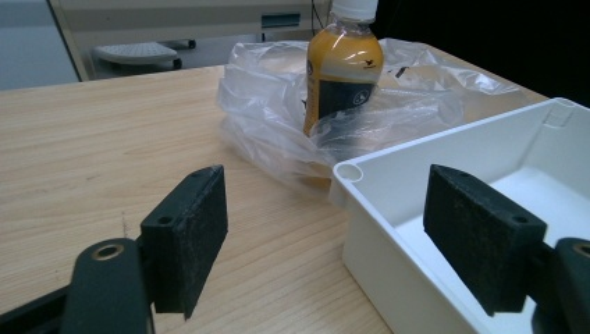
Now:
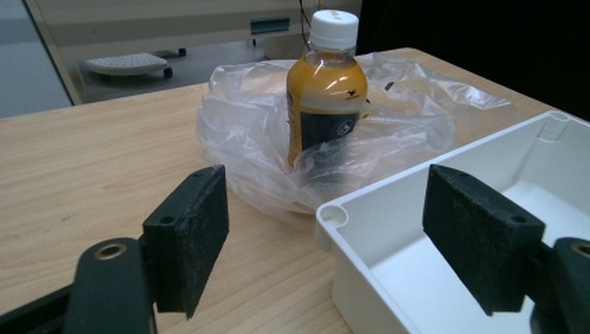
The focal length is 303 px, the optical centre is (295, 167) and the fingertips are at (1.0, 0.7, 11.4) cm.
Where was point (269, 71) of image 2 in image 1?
[285, 52]
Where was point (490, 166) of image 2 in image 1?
[495, 148]
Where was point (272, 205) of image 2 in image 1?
[288, 169]
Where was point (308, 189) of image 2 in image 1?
[325, 149]
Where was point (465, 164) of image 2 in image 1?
[472, 144]
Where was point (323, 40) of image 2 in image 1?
[345, 11]
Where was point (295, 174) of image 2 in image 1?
[312, 138]
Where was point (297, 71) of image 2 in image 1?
[318, 42]
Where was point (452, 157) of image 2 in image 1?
[461, 132]
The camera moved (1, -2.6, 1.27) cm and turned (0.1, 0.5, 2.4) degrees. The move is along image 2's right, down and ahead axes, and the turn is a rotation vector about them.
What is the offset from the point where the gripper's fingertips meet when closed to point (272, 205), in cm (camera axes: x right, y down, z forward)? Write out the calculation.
Match in image 1: (288, 169)
Lens distortion: small
Corrected for the turn = (288, 169) rotated by (-0.1, -0.5, -2.4) degrees = (285, 170)
Parallax in y = 170 - 205 = -35 px
Pixels from centre = 170 - 167 = 3 px
Depth = (focal length * move down - pixels from centre * move ahead) / parallax = (303 * (-2.6) - 3 * 1.27) / (-35) = (-787.8 - 3.81) / (-35) = -791.61 / (-35) = 22.6 cm
Right of the camera = (x - centre x) * depth / focal length = (272 - 295) * 22.6 / 303 = -1.7 cm
Down from the camera = (y - centre y) * depth / focal length = (205 - 167) * 22.6 / 303 = 2.8 cm
Offset = (right, down, depth) - fingertips = (-1.7, 2.8, 22.6) - (1.0, 0.7, 11.4) = (-2.7, 2.1, 11.2) cm
Is that point where the fingertips would close? no
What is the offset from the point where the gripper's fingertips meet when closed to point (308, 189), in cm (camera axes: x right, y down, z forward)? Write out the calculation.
Match in image 1: (325, 149)
Lens distortion: small
Corrected for the turn = (325, 149) rotated by (-0.1, -0.5, -2.4) degrees = (322, 148)
Parallax in y = 148 - 189 = -41 px
Pixels from centre = 148 - 167 = -19 px
Depth = (focal length * move down - pixels from centre * move ahead) / parallax = (303 * (-2.6) - (-19) * 1.27) / (-41) = (-787.8 - (-24.13)) / (-41) = -763.67 / (-41) = 18.6 cm
Right of the camera = (x - centre x) * depth / focal length = (308 - 295) * 18.6 / 303 = 0.8 cm
Down from the camera = (y - centre y) * depth / focal length = (189 - 167) * 18.6 / 303 = 1.4 cm
Offset = (right, down, depth) - fingertips = (0.8, 1.4, 18.6) - (1.0, 0.7, 11.4) = (-0.2, 0.7, 7.2) cm
Is that point where the fingertips would close? no
